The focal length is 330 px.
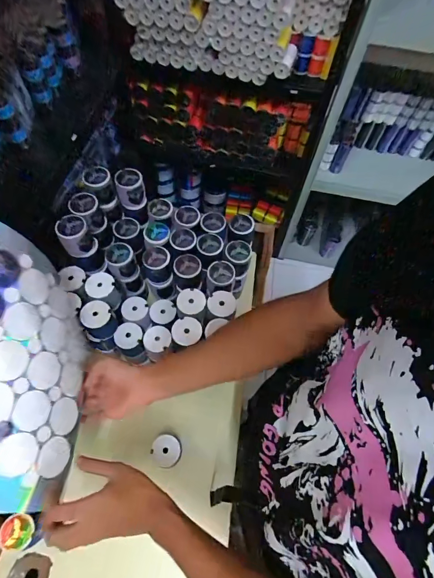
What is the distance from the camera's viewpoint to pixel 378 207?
148.7cm

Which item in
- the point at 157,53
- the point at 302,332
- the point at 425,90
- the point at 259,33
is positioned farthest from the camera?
the point at 425,90

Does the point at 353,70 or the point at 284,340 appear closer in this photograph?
the point at 284,340

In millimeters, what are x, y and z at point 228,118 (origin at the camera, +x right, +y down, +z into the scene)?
(42, -614, 1197)

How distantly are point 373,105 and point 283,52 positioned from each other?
1.605ft

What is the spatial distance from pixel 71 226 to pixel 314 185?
3.391ft

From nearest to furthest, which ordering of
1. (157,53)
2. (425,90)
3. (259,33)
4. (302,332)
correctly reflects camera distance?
(302,332)
(259,33)
(157,53)
(425,90)

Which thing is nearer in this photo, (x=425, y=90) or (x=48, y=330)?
(x=48, y=330)

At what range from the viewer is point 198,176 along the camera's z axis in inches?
63.23

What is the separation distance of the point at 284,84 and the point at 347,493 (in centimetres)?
111.7

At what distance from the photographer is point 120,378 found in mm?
522

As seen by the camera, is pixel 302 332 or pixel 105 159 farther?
pixel 105 159

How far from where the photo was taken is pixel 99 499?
0.403m

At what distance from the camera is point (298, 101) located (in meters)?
1.115

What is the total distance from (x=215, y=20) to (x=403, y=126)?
2.676ft

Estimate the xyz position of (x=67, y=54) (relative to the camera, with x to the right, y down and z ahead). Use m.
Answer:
(-0.459, -0.718, 1.019)

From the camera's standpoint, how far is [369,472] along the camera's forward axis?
0.845ft

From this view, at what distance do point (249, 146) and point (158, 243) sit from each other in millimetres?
828

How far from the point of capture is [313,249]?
1.707 m

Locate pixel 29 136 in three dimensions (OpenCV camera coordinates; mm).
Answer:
(-477, -388, 846)

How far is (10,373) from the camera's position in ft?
1.364

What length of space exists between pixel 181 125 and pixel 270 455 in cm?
118.7

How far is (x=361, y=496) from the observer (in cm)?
25.6
